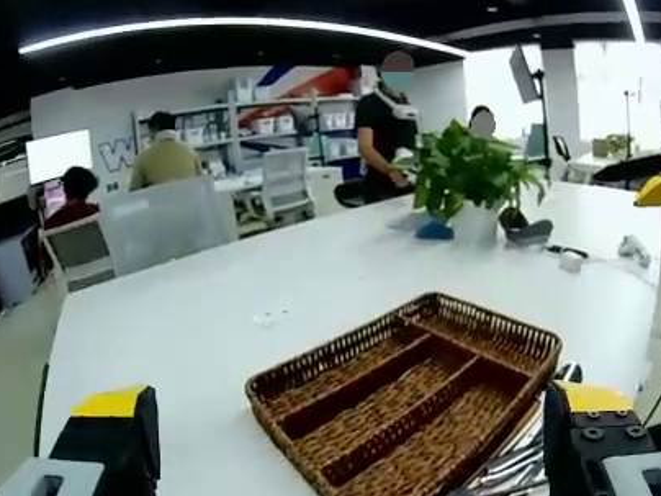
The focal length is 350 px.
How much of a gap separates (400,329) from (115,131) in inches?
169.37

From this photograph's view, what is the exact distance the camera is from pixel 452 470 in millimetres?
245

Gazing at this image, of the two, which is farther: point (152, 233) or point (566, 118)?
point (566, 118)

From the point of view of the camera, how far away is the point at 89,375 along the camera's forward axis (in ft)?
1.476

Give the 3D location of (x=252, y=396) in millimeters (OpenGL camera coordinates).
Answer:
(-88, -169, -361)

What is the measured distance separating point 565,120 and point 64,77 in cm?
652.7

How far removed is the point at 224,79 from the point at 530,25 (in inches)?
169.21

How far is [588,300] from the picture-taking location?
0.516 metres

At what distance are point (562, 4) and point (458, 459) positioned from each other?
16.118 feet

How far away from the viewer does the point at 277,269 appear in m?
0.845

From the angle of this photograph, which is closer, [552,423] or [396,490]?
[552,423]

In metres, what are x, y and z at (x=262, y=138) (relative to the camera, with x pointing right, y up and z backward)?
(-0.855, 1.373, -4.140)

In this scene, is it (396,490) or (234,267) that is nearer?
(396,490)

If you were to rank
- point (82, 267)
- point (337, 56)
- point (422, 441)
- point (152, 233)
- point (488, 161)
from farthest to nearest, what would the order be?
point (337, 56)
point (82, 267)
point (152, 233)
point (488, 161)
point (422, 441)

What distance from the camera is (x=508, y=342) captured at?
44.9 cm

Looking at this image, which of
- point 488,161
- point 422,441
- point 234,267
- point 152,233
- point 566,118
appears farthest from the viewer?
point 566,118

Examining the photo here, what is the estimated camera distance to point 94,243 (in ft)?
4.733

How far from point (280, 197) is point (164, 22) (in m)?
2.203

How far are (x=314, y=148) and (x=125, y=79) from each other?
2.650 meters

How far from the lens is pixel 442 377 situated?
41.0 centimetres

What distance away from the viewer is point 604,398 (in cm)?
7.4

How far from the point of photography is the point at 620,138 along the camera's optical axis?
105.48 inches

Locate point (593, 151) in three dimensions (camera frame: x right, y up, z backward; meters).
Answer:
(3.045, 1.112, -3.050)
